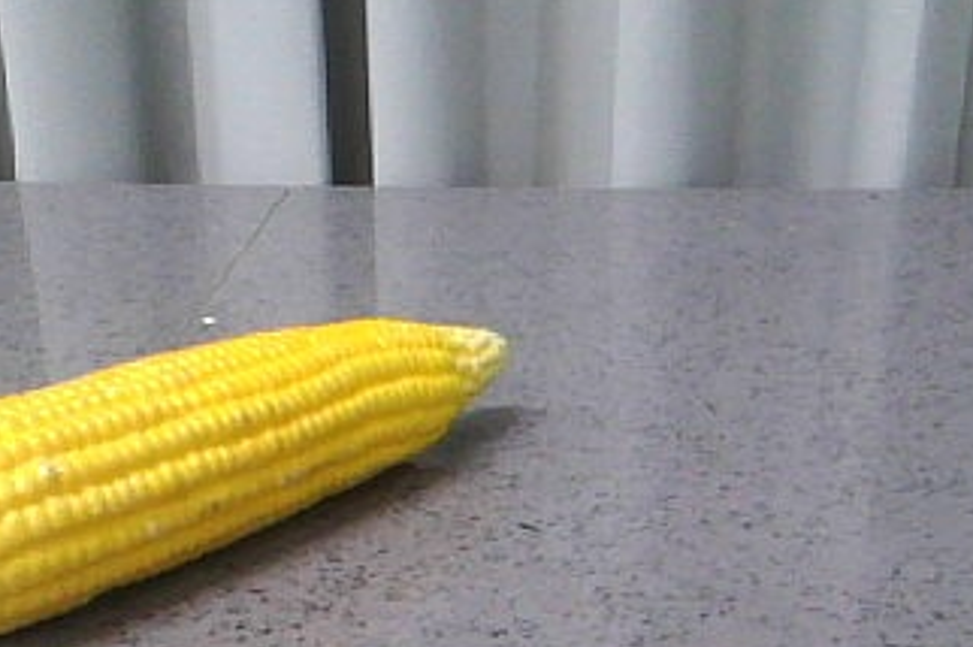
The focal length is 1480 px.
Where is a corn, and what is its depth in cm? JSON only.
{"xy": [22, 506], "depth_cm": 30.5}
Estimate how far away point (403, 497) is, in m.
0.389
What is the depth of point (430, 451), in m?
0.416
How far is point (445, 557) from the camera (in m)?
0.356
